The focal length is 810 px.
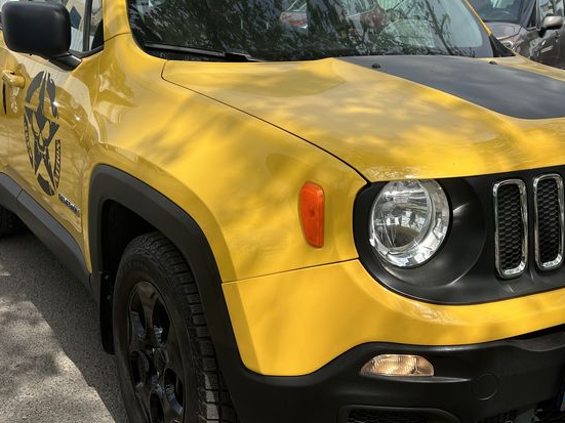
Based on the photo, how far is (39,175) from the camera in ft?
11.8

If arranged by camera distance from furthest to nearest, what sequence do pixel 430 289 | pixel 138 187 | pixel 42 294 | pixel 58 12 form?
pixel 42 294 > pixel 58 12 > pixel 138 187 > pixel 430 289

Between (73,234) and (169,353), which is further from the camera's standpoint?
(73,234)

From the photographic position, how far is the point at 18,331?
152 inches

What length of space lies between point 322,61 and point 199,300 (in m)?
1.02

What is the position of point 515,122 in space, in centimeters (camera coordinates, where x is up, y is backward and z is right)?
(25, -220, 64)

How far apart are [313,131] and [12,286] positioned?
2.81 metres

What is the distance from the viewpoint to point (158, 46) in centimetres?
283

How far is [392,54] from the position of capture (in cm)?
305

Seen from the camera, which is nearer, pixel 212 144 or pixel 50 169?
pixel 212 144

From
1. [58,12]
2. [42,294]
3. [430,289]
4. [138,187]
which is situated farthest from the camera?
[42,294]

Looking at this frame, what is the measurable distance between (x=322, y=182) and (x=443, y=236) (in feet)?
1.09

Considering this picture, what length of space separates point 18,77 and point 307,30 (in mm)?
1455

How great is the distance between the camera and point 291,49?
9.57ft

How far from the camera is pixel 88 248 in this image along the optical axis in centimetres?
298

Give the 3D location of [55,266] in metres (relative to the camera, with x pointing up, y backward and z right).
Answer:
(-0.31, -4.66, -1.26)

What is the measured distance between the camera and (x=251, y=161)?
2110mm

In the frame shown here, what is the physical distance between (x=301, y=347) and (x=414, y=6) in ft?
6.42

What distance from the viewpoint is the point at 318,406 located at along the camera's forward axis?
197 cm

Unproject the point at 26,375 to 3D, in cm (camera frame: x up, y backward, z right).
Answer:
(-67, -344, -105)

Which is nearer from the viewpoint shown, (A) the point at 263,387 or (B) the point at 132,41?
(A) the point at 263,387

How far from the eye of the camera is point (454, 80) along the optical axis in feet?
8.59

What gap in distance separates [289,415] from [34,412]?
59.3 inches
